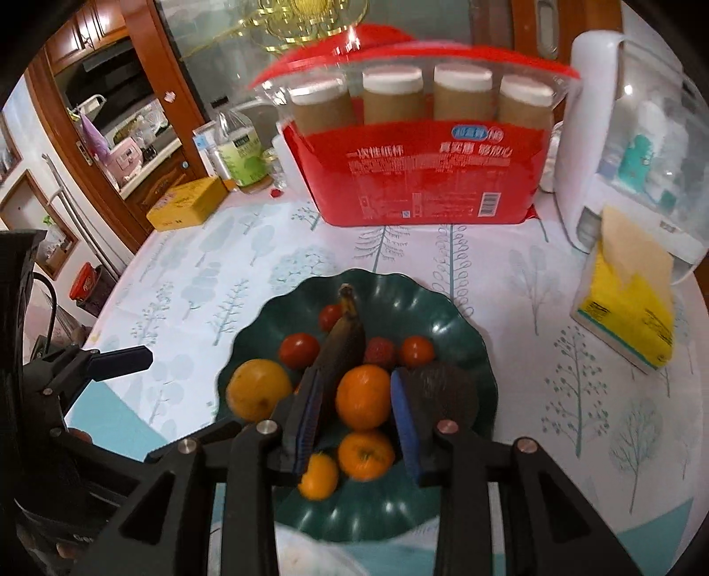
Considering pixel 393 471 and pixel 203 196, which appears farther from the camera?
pixel 203 196

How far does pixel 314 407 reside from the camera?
9.8 centimetres

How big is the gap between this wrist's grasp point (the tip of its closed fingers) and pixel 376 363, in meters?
0.08

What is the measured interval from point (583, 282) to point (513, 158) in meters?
0.15

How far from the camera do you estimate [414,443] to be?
76 mm

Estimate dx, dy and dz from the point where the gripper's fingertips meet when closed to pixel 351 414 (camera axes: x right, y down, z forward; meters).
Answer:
(-0.004, 0.040, 0.047)

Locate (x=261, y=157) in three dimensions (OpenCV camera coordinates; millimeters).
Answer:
(-165, -259, 405)

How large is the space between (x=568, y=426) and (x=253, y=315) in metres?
0.35

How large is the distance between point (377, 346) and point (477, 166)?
0.20 m

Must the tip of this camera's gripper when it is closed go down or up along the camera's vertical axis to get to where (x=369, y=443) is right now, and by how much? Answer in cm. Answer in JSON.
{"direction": "down", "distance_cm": 5.9}

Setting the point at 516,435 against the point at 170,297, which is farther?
the point at 170,297

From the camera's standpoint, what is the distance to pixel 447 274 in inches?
10.93

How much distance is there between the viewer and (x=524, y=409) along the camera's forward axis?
0.19 metres

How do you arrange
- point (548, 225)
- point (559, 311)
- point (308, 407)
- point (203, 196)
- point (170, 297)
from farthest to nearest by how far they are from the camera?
point (203, 196) > point (170, 297) > point (548, 225) > point (559, 311) > point (308, 407)

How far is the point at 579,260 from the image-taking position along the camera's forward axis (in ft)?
0.82

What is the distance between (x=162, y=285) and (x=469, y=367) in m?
0.46

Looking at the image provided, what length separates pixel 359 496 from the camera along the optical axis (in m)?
0.17

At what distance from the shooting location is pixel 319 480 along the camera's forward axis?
0.17m

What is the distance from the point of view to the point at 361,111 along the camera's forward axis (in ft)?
0.69

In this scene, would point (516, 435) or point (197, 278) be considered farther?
point (197, 278)

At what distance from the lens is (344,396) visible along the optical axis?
0.18 meters

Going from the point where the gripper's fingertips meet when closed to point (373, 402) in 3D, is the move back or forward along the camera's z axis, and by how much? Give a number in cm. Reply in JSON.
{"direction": "forward", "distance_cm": 4.1}

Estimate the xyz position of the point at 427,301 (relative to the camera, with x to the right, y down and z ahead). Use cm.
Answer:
(6.5, -0.4, 23.8)

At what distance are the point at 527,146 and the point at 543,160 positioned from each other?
1.41 inches

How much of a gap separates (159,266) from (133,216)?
0.89m

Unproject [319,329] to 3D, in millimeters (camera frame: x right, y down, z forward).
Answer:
(-35, 24, 261)

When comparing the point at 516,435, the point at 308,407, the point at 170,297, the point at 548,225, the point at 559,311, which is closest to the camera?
the point at 308,407
